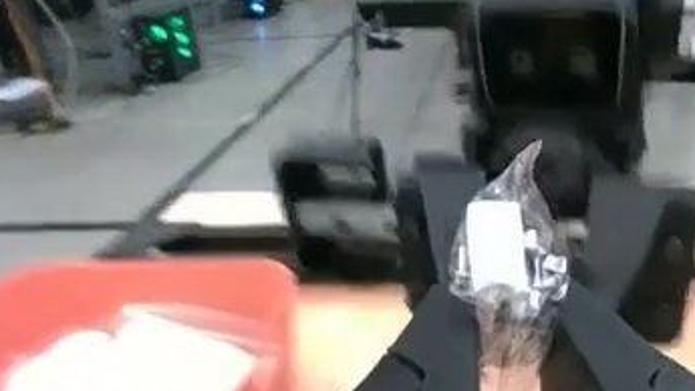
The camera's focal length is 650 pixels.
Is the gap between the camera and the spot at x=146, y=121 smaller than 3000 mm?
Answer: No
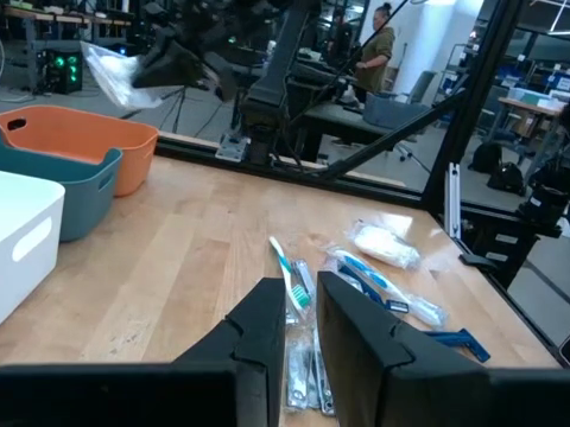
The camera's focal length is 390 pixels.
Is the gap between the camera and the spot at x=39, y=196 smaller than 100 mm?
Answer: No
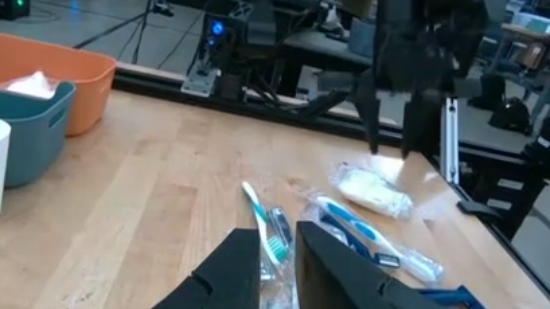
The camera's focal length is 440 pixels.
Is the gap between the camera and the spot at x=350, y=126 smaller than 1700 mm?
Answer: Yes
